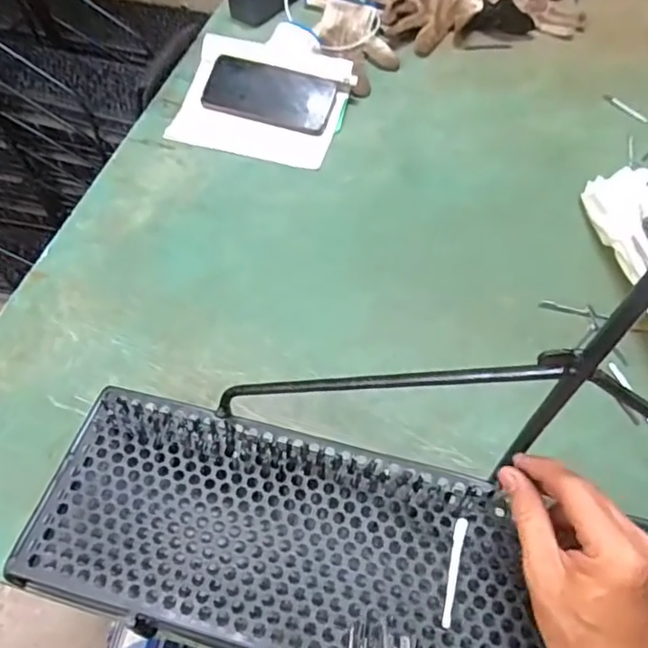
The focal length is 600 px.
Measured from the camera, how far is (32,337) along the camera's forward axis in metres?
0.564

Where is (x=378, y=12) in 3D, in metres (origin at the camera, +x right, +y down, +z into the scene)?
(0.078, -0.446, 0.852)

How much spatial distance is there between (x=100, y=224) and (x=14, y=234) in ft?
2.719

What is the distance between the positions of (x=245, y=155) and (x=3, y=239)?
88.4cm

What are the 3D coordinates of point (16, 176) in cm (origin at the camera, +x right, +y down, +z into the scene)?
(-65.7, -31.7, 127.4)

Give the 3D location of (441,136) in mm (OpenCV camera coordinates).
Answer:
(146, -234, 741)

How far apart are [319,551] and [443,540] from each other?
0.084 meters

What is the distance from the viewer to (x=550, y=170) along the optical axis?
0.694 m

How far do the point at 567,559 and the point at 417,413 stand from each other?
0.215 metres

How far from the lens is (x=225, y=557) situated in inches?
15.44

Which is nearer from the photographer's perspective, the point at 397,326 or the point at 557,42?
the point at 397,326

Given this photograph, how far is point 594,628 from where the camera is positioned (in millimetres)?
304

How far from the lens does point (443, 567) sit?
391 millimetres

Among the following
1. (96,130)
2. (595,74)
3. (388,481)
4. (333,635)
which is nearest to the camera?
(333,635)

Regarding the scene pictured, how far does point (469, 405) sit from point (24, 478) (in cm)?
38.3

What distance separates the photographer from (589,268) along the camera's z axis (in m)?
0.607

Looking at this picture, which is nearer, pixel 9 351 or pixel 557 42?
pixel 9 351

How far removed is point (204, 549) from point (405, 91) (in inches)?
24.97

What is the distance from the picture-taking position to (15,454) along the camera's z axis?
503 millimetres

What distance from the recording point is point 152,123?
747mm

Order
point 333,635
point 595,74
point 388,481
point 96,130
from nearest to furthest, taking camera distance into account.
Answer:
point 333,635 → point 388,481 → point 595,74 → point 96,130

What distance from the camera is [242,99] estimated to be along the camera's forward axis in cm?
75.7

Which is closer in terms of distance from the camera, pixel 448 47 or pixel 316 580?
pixel 316 580
